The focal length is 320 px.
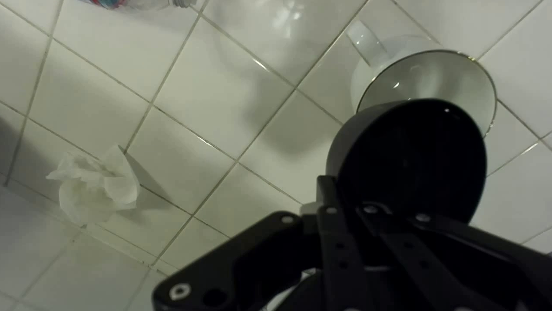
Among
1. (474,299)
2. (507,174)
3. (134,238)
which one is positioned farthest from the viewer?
(134,238)

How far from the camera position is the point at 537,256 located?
0.320 ft

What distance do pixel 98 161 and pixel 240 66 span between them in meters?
0.22

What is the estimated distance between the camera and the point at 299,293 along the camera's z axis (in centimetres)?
8.8

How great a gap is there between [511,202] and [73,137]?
0.52 meters

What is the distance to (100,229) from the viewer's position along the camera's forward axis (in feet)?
1.50

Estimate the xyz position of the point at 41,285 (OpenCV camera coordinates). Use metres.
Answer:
(-0.287, 0.160, 0.392)

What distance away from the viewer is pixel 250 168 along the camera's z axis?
37.4cm

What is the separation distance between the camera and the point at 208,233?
0.44 meters

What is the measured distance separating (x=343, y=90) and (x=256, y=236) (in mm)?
239

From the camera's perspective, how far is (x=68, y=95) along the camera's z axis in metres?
0.35

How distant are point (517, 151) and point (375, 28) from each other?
20.1 centimetres

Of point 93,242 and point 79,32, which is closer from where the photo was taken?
point 79,32

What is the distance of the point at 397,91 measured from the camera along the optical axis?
0.22 meters

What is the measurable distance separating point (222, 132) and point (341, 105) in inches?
5.19

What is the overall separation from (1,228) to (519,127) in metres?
0.61

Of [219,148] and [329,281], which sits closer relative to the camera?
[329,281]

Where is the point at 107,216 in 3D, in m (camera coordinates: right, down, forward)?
(-0.212, 0.077, 0.403)

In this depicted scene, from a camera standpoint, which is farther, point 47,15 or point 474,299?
point 47,15

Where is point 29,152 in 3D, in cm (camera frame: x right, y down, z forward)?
(-30.5, -0.3, 39.7)

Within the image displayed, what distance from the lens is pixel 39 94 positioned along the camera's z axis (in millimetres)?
355

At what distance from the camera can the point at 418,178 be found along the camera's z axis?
20.5 cm

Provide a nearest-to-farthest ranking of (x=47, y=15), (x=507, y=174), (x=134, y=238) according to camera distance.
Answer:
(x=47, y=15) → (x=507, y=174) → (x=134, y=238)
